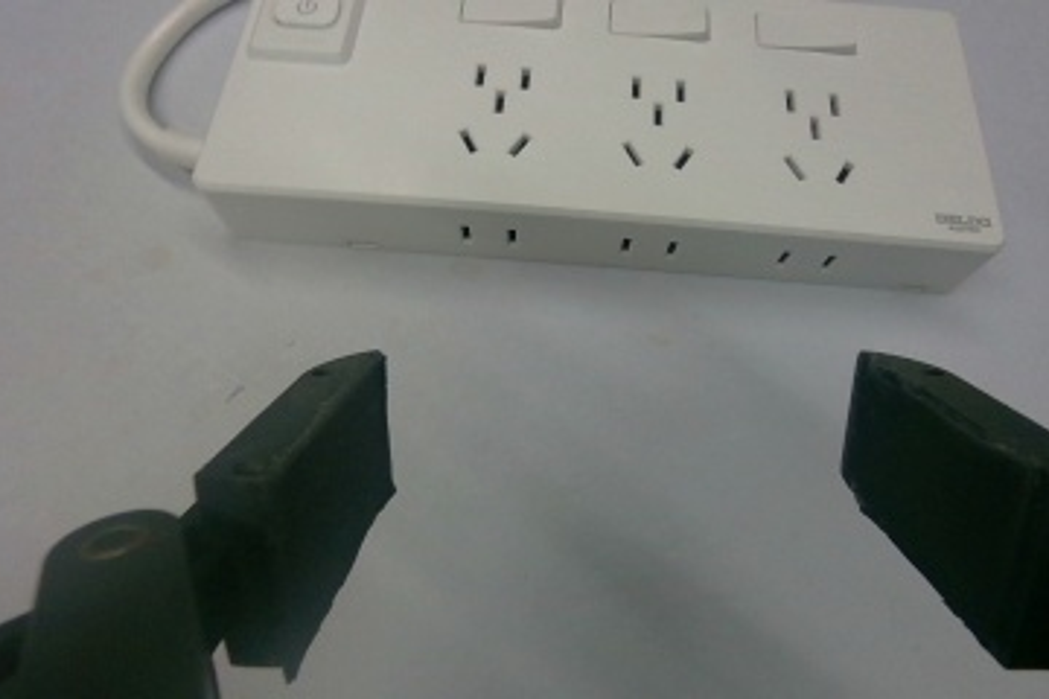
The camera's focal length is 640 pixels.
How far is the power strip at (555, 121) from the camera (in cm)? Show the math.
Physical size ≈ 21.1 cm
Edges: (222, 97), (983, 154)
Apparent size = √((983 - 222)² + (154 - 97)²) = 763 px
Distance from the camera = focal length · physical size / apparent size = 640 · 21.1 / 763 = 17.7 cm
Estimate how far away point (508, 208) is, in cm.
16.3
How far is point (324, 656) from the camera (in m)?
0.145
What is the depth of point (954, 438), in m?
0.075
